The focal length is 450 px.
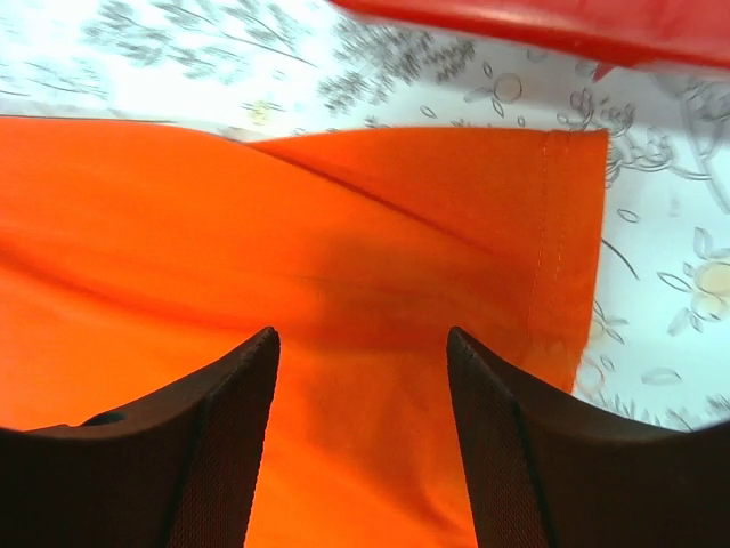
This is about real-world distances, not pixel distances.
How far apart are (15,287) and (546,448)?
0.837 ft

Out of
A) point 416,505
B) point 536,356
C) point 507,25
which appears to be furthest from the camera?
point 416,505

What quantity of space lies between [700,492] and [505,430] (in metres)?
0.05

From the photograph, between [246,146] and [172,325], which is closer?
[246,146]

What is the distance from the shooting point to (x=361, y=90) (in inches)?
6.54

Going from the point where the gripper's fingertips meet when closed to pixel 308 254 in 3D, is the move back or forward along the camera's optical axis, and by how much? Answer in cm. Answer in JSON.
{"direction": "forward", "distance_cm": 3.2}

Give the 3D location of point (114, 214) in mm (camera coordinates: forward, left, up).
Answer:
(197, 111, 29)

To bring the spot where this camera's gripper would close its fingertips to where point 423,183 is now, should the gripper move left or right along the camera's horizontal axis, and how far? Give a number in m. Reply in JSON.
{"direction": "right", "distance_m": 0.023}

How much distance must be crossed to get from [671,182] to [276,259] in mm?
144

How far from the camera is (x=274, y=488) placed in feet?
0.69

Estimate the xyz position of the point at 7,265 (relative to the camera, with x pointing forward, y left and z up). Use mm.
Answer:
(219, 177, 7)

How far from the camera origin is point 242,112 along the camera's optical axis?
182mm

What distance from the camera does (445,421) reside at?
18.2 cm

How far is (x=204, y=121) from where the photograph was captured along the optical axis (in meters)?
0.19

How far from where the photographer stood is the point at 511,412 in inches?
3.26

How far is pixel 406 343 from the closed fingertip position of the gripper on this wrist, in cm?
3.7

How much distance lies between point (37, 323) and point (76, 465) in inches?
8.77

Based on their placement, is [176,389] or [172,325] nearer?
[176,389]

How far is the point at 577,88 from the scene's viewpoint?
145 mm

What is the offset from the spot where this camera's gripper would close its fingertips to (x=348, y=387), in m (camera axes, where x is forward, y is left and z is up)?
(0.041, 0.006, -0.027)

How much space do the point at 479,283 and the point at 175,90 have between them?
15.0cm

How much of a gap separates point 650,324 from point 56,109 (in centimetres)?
27.1

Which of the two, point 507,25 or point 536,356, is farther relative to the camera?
point 536,356

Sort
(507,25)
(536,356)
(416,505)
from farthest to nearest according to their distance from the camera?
(416,505) > (536,356) > (507,25)

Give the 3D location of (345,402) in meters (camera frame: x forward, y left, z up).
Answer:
(0.191, 0.009, -0.053)

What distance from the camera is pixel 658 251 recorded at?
150 millimetres

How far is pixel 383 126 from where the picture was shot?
167 mm
